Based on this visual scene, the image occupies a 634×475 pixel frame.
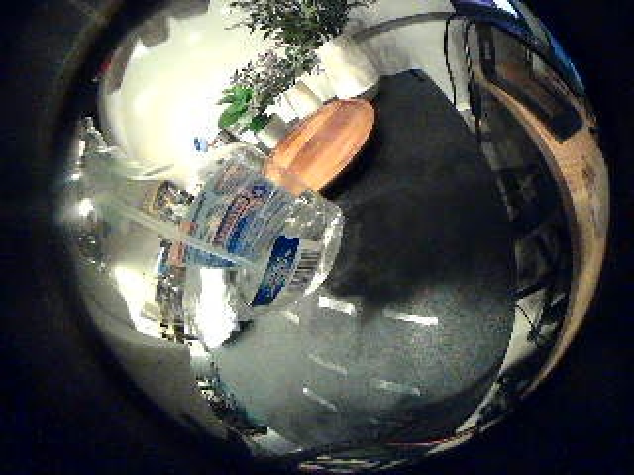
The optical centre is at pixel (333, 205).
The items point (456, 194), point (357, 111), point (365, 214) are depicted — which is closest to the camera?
point (456, 194)

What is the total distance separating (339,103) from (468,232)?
0.31 meters

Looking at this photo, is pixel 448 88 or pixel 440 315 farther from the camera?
pixel 448 88

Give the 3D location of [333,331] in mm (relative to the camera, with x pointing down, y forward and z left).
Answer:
(137, 123, 5)

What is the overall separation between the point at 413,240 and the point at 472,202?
0.233 feet

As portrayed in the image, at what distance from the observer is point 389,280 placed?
125 millimetres

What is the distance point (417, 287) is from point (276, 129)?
0.45m

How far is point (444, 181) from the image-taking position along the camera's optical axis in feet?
0.45

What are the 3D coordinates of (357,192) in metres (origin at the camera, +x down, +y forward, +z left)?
(-0.010, 0.194, -0.025)

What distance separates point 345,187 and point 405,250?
116 millimetres

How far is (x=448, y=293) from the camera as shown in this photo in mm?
92

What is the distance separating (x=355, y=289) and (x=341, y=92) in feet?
1.12

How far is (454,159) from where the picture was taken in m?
0.14

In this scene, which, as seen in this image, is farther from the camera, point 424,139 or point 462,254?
point 424,139

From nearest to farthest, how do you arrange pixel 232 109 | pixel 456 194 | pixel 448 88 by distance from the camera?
pixel 456 194 → pixel 232 109 → pixel 448 88

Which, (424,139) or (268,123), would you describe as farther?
(268,123)

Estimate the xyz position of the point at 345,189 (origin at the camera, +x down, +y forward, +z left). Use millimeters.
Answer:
(-16, 208, -10)

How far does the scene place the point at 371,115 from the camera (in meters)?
0.19

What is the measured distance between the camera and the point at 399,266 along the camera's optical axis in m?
0.13

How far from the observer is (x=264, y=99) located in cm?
28.6

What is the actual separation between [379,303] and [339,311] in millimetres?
44

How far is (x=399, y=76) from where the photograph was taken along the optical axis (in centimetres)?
30.4

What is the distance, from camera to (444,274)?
0.10 meters
